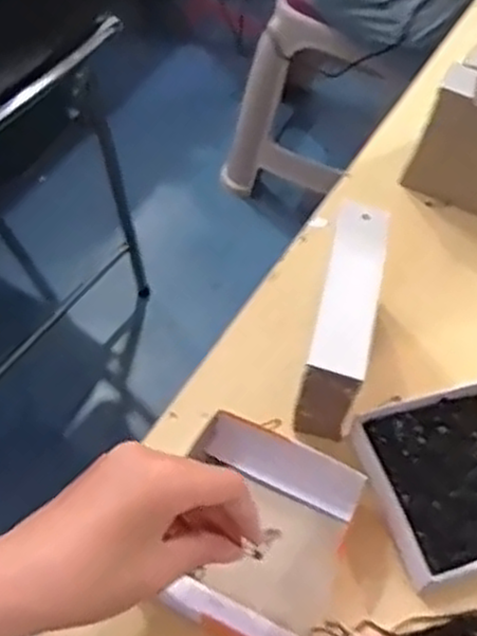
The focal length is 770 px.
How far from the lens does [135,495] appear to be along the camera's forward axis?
1.170ft

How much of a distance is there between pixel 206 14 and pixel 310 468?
170.5 centimetres

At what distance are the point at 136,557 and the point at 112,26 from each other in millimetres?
737

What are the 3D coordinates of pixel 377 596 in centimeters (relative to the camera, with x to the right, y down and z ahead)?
(7.7, 15.5, 44.9)

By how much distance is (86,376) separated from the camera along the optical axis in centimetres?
132.3

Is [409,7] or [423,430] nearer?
[423,430]

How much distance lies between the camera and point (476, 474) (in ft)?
1.585

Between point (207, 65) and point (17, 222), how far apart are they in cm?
64.4

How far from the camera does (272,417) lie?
52.0 centimetres

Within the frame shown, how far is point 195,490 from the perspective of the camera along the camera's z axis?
1.206 feet

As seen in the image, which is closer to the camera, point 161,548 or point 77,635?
point 161,548

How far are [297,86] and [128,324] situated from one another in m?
0.796

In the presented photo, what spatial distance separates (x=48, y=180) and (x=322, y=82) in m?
0.683

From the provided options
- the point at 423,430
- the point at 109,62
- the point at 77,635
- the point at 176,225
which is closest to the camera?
the point at 77,635

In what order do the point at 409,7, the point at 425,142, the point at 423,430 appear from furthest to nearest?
the point at 409,7 > the point at 425,142 > the point at 423,430

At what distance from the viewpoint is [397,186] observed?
627 mm

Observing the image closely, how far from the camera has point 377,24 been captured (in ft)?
3.574

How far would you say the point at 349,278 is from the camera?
44.9 centimetres

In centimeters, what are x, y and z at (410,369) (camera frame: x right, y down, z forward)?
(11.9, 3.5, 54.3)

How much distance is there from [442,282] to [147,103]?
1263 millimetres

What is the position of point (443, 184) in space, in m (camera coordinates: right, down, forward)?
(0.159, -0.103, 0.599)

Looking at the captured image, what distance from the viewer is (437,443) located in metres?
0.489

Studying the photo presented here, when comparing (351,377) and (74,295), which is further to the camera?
(74,295)
